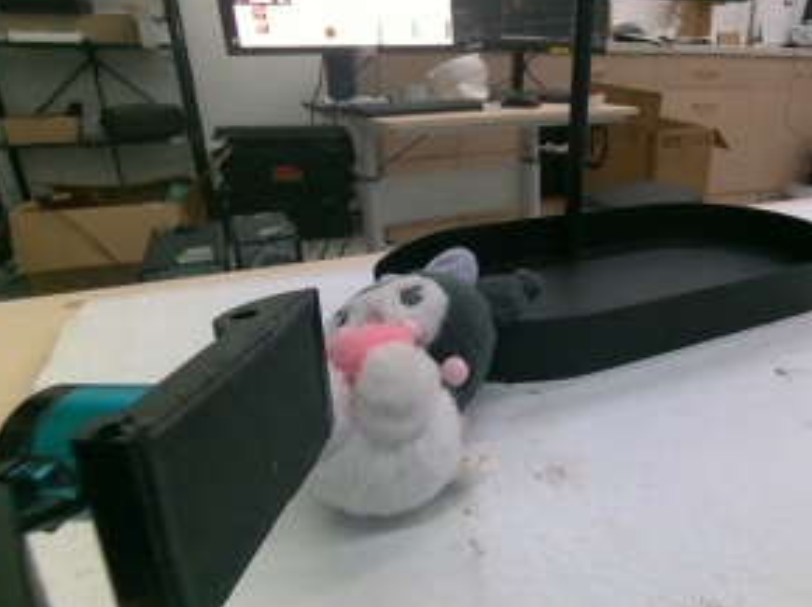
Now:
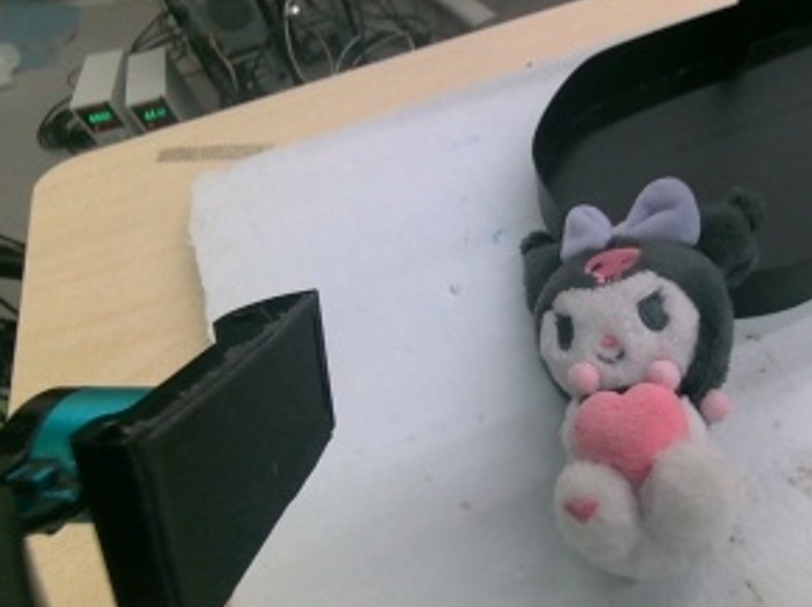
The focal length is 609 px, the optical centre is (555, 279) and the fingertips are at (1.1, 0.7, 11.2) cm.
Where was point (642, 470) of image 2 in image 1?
[358, 359]
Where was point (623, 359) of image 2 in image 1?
[379, 325]
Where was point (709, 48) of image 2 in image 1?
[547, 249]
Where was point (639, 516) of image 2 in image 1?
[351, 404]
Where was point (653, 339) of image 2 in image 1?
[406, 310]
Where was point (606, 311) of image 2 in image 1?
[375, 296]
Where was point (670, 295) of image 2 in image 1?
[428, 286]
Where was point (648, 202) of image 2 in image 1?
[440, 260]
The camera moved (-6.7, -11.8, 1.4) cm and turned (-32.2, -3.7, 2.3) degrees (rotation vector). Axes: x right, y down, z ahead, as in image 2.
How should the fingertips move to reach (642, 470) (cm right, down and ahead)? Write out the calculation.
Same point in image 1: (358, 359)
Lens distortion: small
Without the rotation = (358, 359) rotated by (32.2, 3.7, -2.3) degrees = (383, 9)
Shift in y = 9 - 470 = -461 px
Pixels from centre = 9 - 279 = -270 px
Depth = (focal length * move down - pixels from centre * move ahead) / shift = (609 * (-11.8) - (-270) * 1.4) / (-461) = (-7186.2 - (-378)) / (-461) = -6808.2 / (-461) = 14.8 cm
Right of the camera = (x - centre x) * depth / focal length = (642 - 555) * 14.8 / 609 = 2.1 cm
Down from the camera = (y - centre y) * depth / focal length = (470 - 279) * 14.8 / 609 = 4.6 cm
Offset = (right, down, depth) - fingertips = (2.1, 4.6, 14.8) - (1.1, 0.7, 11.2) = (1.0, 3.9, 3.6) cm
If I closed now, would that point be between the fingertips? no
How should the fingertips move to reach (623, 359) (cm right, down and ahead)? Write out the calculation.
Same point in image 1: (379, 325)
Lens distortion: small
Without the rotation = (379, 325) rotated by (32.2, 3.7, -2.3) degrees = (398, -33)
Shift in y = -33 - 359 = -392 px
Pixels from centre = -33 - 279 = -312 px
Depth = (focal length * move down - pixels from centre * move ahead) / shift = (609 * (-11.8) - (-312) * 1.4) / (-392) = (-7186.2 - (-436.8)) / (-392) = -6749.4 / (-392) = 17.2 cm
Right of the camera = (x - centre x) * depth / focal length = (623 - 555) * 17.2 / 609 = 1.9 cm
Down from the camera = (y - centre y) * depth / focal length = (359 - 279) * 17.2 / 609 = 2.3 cm
Offset = (right, down, depth) - fingertips = (1.9, 2.3, 17.2) - (1.1, 0.7, 11.2) = (0.8, 1.6, 6.0) cm
If I closed now, would that point be between the fingertips? no
